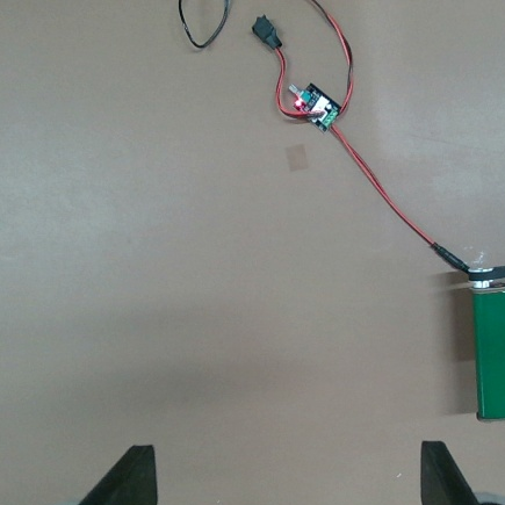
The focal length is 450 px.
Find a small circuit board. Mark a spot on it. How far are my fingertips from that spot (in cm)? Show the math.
Where the fingertips would meet: pixel (291, 453), depth ≈ 16.4 cm
Small circuit board: pixel (311, 99), depth ≈ 53.4 cm
Forward = object depth − fingertip depth = 53.4 − 16.4 = 37.0 cm
Right of the fingertips ≈ 0.1 cm
Down from the fingertips ≈ -28.2 cm
Total distance = √(forward² + right² + down²) = √(37.0² + 0.1² + (-28.2)²) = 46.5 cm
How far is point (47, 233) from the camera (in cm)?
56.7
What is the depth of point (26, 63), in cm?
53.8
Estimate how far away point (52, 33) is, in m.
0.533
